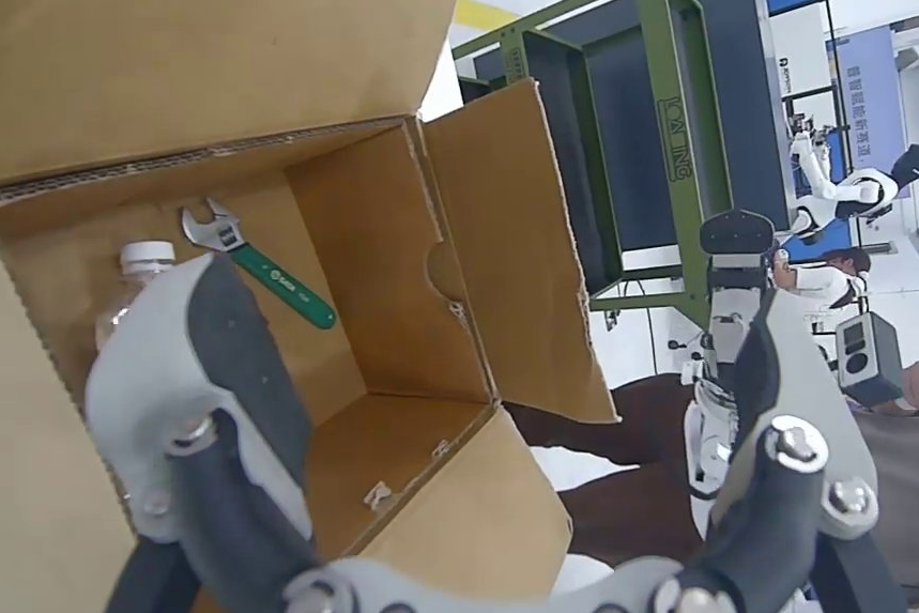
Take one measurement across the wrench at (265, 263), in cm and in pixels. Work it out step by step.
True span ≈ 14.5 cm
Edges: (183, 208), (336, 312)
Apparent span = √((336 − 183)² + (312 − 208)²) = 185 px
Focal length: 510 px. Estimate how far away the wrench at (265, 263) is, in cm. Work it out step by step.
Depth = focal length × true span / apparent span = 510 × 14.5 / 185 = 40.0 cm
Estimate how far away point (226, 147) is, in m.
0.25
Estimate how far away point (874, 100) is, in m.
4.95
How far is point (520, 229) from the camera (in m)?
0.34
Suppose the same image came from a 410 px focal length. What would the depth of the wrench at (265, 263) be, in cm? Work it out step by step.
Depth = focal length × true span / apparent span = 410 × 14.5 / 185 = 32.1 cm
